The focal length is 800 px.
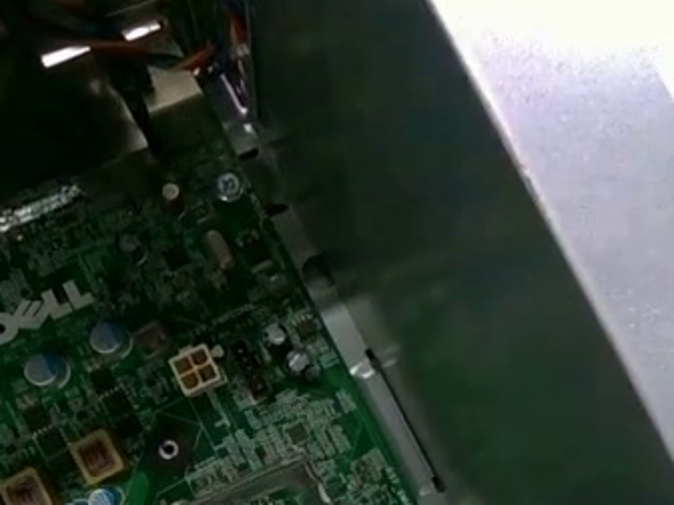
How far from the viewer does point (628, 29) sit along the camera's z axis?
0.267 feet

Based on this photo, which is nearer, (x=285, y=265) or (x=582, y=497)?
(x=582, y=497)

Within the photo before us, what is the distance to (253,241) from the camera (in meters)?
0.219

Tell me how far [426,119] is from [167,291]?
0.133 meters

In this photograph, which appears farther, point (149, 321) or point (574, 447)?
point (149, 321)

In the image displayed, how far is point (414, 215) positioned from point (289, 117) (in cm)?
6.6

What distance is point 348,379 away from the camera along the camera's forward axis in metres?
0.213

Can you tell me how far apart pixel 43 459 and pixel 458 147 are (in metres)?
0.156

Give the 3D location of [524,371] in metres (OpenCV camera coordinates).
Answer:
(0.025, 0.016, 0.104)

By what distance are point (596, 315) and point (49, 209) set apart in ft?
0.574

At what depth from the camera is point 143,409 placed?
20.7 cm

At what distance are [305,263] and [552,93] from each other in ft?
0.497

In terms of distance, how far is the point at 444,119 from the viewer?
9.1cm

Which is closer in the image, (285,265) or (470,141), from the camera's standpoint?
(470,141)

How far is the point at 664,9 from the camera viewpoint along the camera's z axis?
8.2 centimetres

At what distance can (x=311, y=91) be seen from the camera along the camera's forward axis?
0.479 ft

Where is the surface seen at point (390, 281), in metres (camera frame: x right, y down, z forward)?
(0.011, 0.006, 0.156)

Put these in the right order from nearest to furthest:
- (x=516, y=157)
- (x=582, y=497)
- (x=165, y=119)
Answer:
(x=516, y=157) → (x=582, y=497) → (x=165, y=119)

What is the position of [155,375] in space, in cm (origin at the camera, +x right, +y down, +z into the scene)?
(-4.6, 3.2, 20.9)

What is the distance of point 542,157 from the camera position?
3.07 inches

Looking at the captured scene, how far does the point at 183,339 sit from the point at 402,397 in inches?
2.34

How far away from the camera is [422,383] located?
0.175 metres

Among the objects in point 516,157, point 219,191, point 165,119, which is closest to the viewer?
point 516,157
